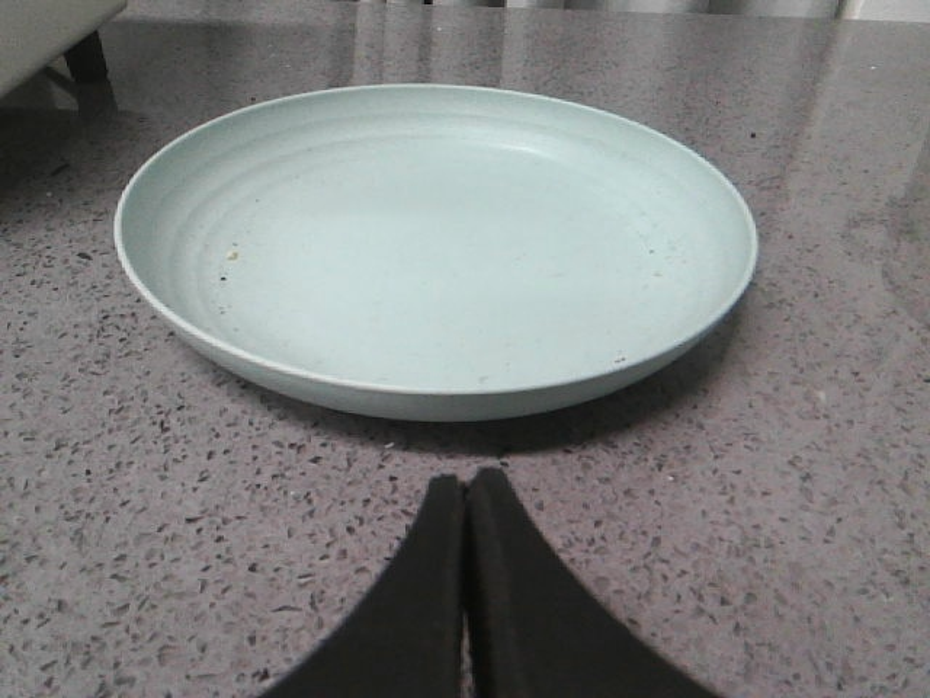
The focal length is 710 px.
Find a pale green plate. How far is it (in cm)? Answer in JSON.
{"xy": [438, 239], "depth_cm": 26.5}
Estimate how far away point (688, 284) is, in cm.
24.1
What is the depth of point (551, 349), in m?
0.22
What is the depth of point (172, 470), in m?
0.18
